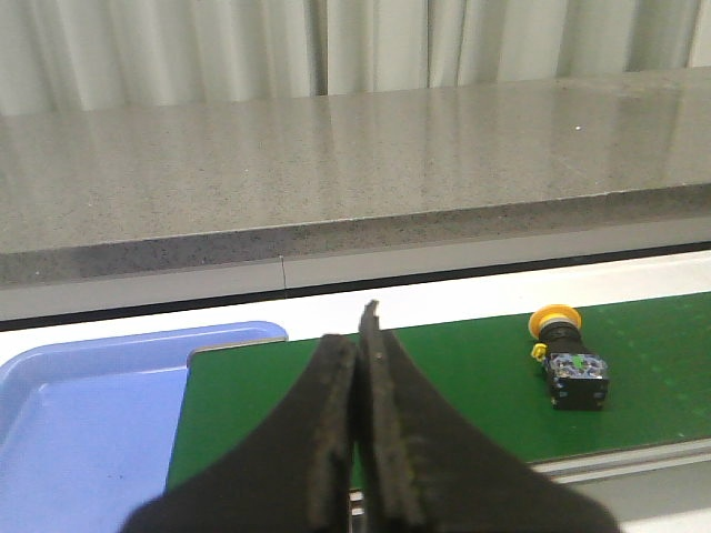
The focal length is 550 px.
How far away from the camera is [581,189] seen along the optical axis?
640 mm

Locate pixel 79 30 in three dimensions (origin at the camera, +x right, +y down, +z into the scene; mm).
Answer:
(-496, -383, 992)

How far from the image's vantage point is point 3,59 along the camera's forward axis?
1001mm

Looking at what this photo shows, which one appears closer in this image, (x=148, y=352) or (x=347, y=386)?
(x=347, y=386)

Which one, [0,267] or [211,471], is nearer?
[211,471]

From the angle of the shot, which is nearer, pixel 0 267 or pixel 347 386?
pixel 347 386

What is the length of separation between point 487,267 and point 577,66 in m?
0.687

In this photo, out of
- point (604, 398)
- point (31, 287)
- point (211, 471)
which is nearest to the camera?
point (211, 471)

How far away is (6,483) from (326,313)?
316 mm

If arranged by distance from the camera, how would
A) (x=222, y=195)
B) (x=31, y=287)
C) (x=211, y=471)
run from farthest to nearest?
(x=222, y=195), (x=31, y=287), (x=211, y=471)

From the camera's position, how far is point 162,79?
1.072m

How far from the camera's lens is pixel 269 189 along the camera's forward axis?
68.5cm

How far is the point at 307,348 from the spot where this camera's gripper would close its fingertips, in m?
0.341

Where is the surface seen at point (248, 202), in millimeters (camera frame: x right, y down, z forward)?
(-129, -50, 653)

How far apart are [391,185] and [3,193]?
0.490 m

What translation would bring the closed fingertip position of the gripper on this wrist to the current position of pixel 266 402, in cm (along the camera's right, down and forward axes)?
(-6.5, 8.2, 28.1)

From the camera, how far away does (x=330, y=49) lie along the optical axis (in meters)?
1.054

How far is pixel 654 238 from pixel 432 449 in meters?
0.693

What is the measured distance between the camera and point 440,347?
0.440 m

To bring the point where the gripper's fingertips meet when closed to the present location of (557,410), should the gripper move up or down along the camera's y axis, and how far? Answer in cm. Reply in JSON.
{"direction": "down", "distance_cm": 8.1}

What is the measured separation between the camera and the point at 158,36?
1.030m

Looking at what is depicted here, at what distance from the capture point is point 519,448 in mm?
351

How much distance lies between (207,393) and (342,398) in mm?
351

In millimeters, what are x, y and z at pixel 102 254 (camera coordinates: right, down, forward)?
(-265, 11, 577)

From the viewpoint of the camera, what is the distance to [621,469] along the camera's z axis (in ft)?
1.170

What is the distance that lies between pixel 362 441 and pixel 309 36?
1.046 metres

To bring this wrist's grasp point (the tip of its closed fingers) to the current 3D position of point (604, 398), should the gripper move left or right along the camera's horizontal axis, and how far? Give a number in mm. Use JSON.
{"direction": "right", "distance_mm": 167}
